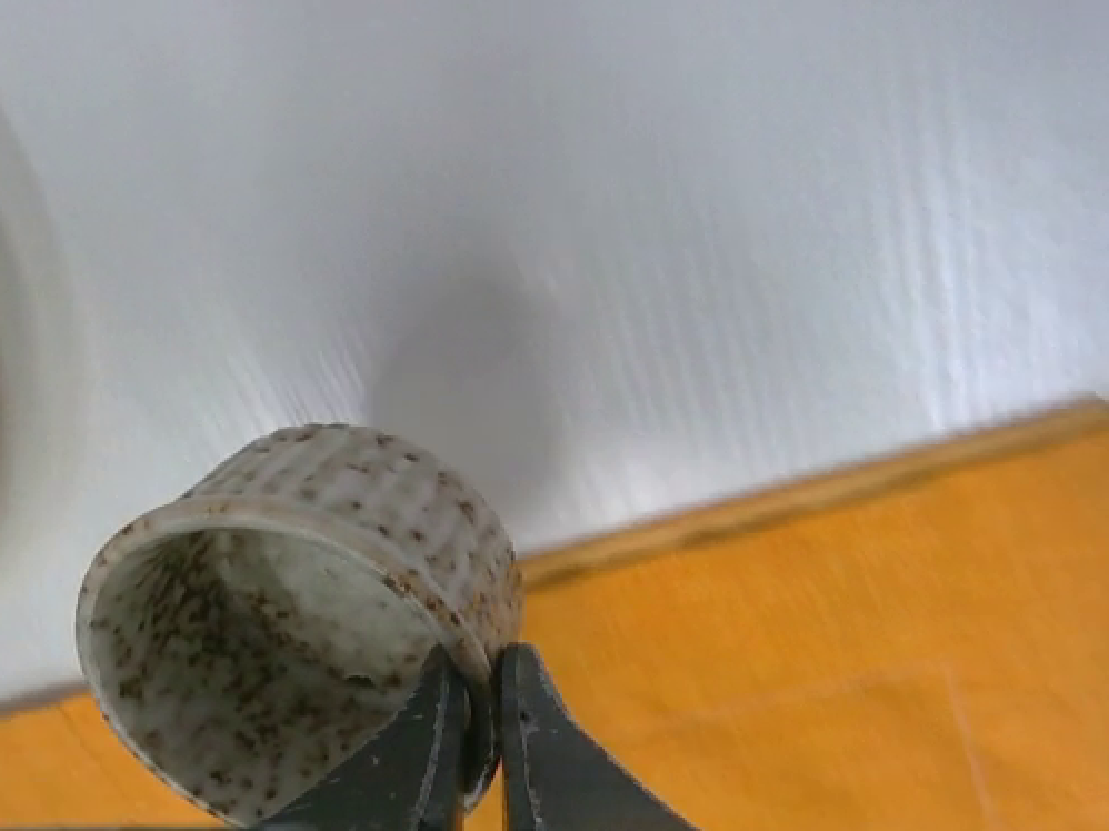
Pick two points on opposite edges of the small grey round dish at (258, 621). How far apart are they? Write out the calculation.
Physical size ≈ 7.3 cm
Edges: (100, 707), (495, 517)
Size in the image = √((495 - 100)² + (707 - 517)²) = 438 px
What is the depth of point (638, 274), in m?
0.170
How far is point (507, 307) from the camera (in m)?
0.178
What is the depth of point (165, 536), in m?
0.127
